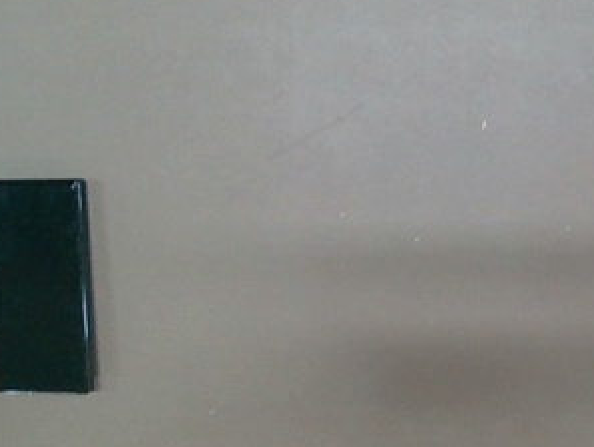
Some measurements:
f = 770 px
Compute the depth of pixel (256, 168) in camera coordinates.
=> 22.0 inches
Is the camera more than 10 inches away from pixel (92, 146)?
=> yes
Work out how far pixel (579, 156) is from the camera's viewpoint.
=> 20.1 inches
